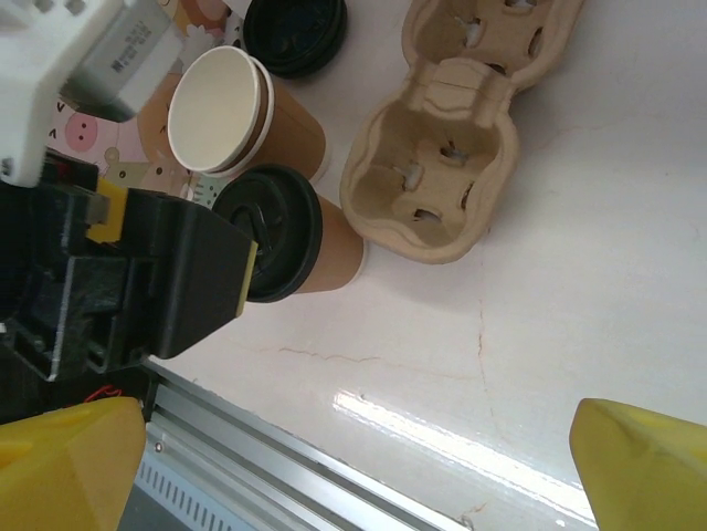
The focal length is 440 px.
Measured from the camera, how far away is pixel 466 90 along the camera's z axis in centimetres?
25.9

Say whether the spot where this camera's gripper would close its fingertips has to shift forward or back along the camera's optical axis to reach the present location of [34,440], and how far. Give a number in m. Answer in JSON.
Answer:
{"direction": "back", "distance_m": 0.022}

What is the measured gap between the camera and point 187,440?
42.1 centimetres

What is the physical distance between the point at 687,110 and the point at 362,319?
0.789ft

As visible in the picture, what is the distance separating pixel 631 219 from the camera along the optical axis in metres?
0.251

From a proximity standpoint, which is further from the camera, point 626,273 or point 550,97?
point 550,97

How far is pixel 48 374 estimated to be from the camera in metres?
0.135

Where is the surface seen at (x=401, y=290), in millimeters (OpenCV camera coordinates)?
(37, 18, 321)

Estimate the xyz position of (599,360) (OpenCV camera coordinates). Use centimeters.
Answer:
(14.5, 5.5, 25.1)

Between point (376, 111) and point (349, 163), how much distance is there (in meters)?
0.038

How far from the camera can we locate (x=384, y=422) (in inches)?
12.46

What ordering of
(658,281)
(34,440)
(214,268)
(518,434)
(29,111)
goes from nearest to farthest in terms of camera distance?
(34,440) → (29,111) → (214,268) → (658,281) → (518,434)

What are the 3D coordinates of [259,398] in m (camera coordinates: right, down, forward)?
(-0.081, 0.117, 0.380)

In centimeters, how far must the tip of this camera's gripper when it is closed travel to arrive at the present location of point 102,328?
9.9

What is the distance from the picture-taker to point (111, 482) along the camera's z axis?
0.275 feet

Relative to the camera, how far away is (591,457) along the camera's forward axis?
3.43 inches

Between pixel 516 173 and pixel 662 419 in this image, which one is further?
pixel 516 173

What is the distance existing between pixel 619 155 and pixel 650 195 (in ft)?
0.098

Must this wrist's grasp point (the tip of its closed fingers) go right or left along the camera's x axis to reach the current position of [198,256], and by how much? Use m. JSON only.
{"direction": "left", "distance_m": 0.057}

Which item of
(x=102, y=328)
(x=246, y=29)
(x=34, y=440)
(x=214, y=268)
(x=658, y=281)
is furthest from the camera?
(x=246, y=29)

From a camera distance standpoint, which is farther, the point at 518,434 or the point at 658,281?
the point at 518,434

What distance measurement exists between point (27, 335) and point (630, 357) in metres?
0.285

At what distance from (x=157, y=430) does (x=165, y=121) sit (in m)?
0.309

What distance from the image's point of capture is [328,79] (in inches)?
14.88

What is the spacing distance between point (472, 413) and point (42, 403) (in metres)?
0.415

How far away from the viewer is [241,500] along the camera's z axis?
0.378 metres

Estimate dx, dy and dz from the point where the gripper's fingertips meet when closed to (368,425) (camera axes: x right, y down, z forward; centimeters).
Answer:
(1.1, 8.5, 22.9)
